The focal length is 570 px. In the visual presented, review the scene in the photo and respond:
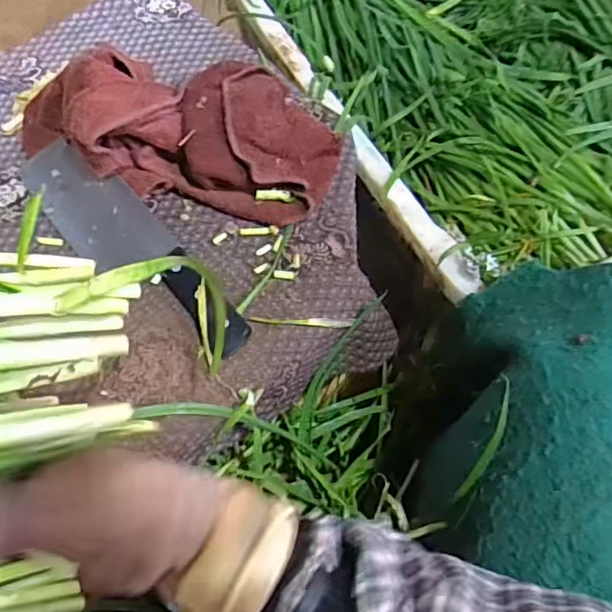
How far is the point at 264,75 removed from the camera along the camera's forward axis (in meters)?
0.497

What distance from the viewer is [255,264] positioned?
0.461 metres

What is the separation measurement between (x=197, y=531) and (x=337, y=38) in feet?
1.863

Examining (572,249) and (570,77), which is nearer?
(572,249)

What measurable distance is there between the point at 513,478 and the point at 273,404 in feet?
0.672

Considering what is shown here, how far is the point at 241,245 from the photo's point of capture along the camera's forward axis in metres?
0.470

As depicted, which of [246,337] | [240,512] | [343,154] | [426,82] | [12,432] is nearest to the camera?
[12,432]

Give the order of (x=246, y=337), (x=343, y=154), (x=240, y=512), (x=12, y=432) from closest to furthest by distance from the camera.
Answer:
1. (x=12, y=432)
2. (x=240, y=512)
3. (x=246, y=337)
4. (x=343, y=154)

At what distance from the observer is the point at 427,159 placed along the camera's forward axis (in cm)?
56.5

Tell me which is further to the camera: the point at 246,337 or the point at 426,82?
the point at 426,82

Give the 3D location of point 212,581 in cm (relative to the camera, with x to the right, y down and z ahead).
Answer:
(-4.0, 11.9, 24.6)

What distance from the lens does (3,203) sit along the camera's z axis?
19.64 inches

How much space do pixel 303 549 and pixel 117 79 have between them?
1.245 feet

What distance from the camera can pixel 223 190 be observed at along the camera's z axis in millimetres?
482

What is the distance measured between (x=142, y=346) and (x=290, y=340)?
113mm

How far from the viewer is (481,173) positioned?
0.524 meters

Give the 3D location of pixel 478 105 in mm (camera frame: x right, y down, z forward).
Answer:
(166, -193, 550)

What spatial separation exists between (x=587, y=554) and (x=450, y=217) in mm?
304

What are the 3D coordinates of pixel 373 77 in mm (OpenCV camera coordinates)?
(71, -240, 601)

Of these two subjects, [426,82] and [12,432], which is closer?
[12,432]

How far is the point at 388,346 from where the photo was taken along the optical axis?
1.685ft

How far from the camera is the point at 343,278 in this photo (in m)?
0.457

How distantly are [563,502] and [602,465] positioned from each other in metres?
0.031
